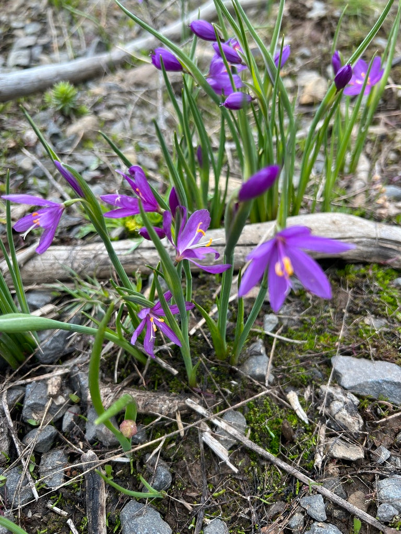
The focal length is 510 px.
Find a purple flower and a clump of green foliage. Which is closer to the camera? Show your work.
Purple flower: at (290, 264), depth ≈ 18.4 cm
Clump of green foliage: at (65, 99), depth ≈ 47.3 cm
Comparison: 18.4 < 47.3
Closer to the camera: purple flower
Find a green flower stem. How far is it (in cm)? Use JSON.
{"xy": [95, 379], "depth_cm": 20.0}
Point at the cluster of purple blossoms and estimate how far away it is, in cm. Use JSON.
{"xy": [356, 74], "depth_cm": 36.8}
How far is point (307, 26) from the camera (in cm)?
54.3
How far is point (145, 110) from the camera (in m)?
0.49
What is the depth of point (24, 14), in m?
0.59
